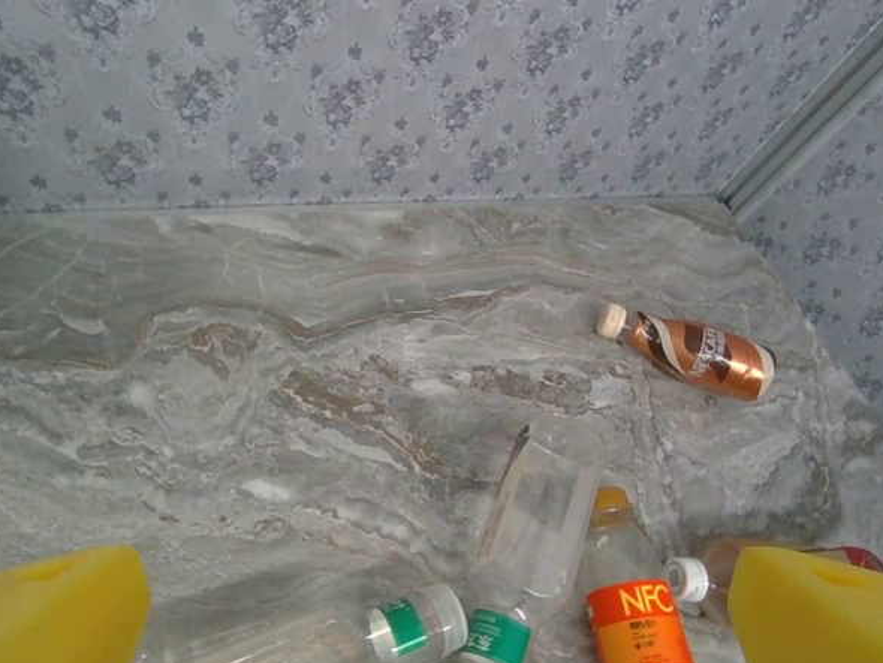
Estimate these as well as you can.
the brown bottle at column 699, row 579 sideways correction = Right 18.9 cm.
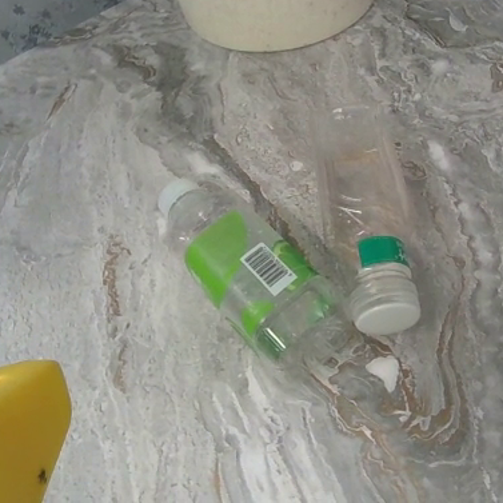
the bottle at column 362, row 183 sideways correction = Right 3.4 cm.
